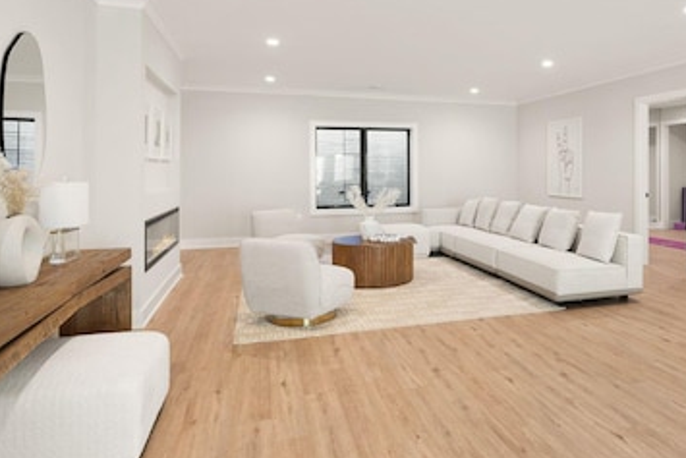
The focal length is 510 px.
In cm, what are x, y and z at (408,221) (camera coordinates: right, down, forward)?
(123, -17, 909)

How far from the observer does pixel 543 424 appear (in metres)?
2.54

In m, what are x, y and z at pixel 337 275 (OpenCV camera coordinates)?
(-0.01, 0.36, 4.37)

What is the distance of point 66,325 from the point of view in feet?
11.0

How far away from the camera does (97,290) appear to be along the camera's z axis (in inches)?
117

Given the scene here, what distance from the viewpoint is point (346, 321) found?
4412 mm

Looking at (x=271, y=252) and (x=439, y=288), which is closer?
(x=271, y=252)

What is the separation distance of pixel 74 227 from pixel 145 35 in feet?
6.80

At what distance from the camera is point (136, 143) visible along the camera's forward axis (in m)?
4.25

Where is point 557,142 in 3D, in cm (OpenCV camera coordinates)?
(359, -145, 791)

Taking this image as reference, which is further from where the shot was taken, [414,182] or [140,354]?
[414,182]

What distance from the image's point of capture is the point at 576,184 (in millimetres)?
7495

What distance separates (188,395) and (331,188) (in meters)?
6.02

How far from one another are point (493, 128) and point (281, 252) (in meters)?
6.44

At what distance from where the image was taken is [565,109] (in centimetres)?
769

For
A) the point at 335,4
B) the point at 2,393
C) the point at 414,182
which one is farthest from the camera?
the point at 414,182

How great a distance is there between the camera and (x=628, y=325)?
12.9 ft

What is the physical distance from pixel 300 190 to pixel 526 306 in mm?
4935

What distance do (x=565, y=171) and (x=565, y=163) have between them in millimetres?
127

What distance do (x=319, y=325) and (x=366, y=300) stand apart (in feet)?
2.78

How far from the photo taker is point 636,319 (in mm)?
4073

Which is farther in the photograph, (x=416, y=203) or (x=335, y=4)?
(x=416, y=203)

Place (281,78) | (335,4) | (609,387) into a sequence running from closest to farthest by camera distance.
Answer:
(609,387)
(335,4)
(281,78)
